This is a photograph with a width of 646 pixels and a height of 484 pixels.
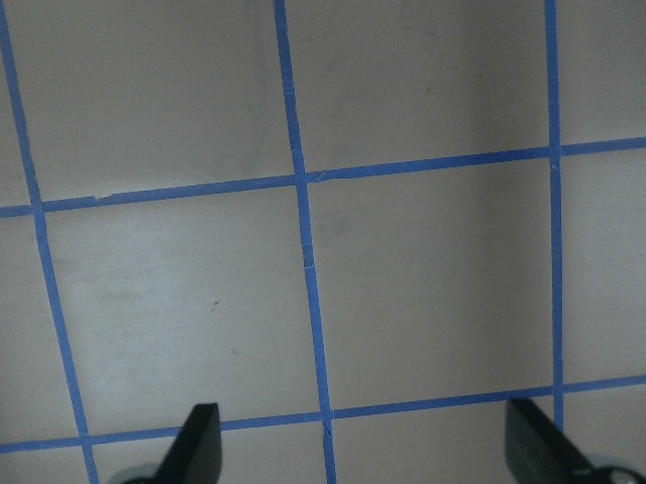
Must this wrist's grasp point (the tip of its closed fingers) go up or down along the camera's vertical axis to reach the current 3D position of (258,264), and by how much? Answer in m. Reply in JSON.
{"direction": "up", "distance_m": 0.036}

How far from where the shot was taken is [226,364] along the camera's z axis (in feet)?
1.53

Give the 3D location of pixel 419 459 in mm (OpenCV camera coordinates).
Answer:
(98, 226, 488)

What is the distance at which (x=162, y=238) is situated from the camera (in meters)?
0.44

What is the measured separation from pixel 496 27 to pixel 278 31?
0.637 ft

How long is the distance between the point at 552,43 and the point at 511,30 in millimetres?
40

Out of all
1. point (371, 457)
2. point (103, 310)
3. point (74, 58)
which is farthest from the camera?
point (371, 457)

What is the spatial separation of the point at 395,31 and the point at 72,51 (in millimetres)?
286

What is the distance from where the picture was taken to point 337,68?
42.1cm

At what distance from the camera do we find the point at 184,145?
429mm

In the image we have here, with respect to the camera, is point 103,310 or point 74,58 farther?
point 103,310

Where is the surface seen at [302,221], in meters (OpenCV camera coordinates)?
(-0.022, -0.020, 0.443)

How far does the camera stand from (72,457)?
478mm

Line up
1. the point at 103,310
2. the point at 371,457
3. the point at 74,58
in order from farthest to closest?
the point at 371,457 → the point at 103,310 → the point at 74,58

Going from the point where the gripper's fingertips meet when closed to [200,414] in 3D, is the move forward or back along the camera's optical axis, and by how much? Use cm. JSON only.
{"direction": "back", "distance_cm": 2.5}

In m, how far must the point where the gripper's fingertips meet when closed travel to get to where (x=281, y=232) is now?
0.30

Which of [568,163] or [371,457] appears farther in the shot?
[371,457]

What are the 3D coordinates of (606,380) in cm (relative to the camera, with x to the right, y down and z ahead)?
(28.7, 14.2, 47.8)

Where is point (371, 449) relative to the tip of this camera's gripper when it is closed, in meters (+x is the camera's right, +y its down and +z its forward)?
(0.037, 0.157, 0.325)

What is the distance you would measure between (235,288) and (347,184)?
0.482 ft

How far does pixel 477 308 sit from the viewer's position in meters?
0.46

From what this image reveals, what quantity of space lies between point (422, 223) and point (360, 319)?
0.11 meters

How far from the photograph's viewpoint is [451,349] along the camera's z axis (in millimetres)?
468

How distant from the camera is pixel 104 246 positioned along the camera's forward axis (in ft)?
1.45

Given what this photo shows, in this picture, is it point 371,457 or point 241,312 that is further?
point 371,457

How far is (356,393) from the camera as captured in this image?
47.4 cm

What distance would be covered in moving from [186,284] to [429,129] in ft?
0.89
